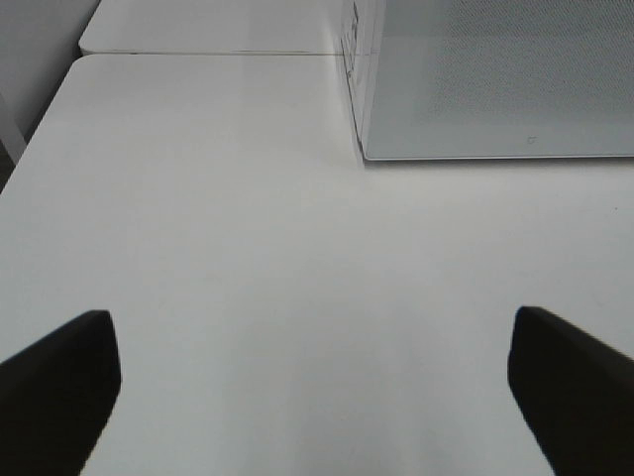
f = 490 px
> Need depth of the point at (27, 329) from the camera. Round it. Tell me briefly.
The point at (27, 329) is at a depth of 40 cm.
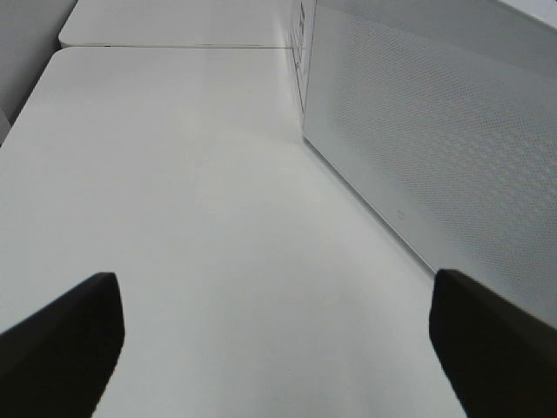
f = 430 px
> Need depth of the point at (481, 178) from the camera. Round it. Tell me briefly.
The point at (481, 178) is at a depth of 32 cm.
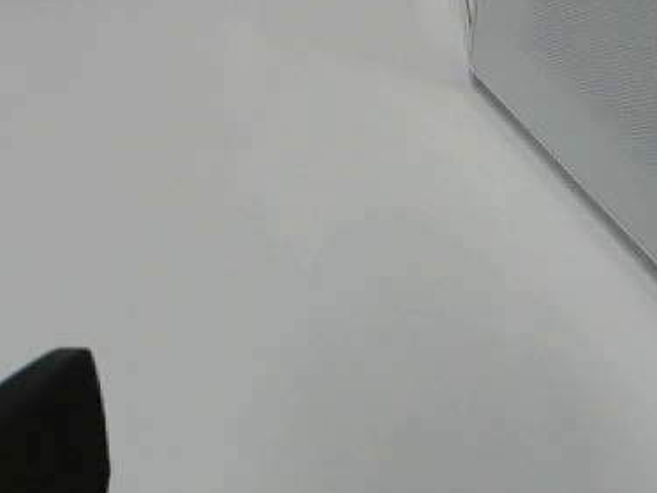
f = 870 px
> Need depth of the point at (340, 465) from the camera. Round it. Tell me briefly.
The point at (340, 465) is at a depth of 38 cm.
